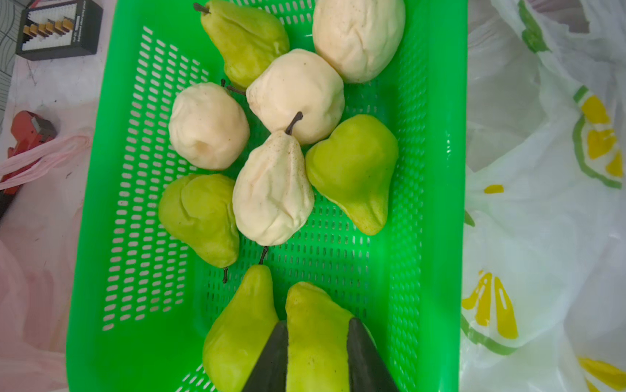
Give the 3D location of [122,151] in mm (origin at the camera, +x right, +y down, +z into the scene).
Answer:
(-163, -35, 210)

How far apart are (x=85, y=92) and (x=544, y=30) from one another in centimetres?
52.2

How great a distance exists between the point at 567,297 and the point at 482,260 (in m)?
0.05

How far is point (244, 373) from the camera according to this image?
0.568 feet

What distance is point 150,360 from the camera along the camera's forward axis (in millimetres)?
217

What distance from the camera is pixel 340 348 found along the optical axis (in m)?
0.16

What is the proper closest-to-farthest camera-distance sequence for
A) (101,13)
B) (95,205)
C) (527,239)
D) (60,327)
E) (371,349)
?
(371,349)
(527,239)
(95,205)
(60,327)
(101,13)

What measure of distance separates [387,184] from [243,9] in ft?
0.58

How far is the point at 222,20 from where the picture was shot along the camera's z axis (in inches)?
7.49

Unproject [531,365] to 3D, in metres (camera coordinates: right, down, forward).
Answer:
(0.131, 0.095, 0.146)

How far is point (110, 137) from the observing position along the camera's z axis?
205 millimetres

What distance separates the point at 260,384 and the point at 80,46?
1.565ft

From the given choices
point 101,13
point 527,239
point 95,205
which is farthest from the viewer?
point 101,13

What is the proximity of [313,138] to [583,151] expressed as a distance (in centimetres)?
17.4

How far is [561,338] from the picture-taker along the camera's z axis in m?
0.15

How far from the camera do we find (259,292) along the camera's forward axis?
211 millimetres

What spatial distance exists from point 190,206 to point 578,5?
31.4cm

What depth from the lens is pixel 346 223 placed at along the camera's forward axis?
0.757 feet

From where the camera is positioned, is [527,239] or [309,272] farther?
[309,272]

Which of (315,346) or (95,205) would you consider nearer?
(315,346)

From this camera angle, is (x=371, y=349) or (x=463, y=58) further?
(x=463, y=58)

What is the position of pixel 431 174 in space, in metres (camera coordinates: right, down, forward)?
(0.063, -0.011, 0.130)

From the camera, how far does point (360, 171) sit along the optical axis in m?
0.18
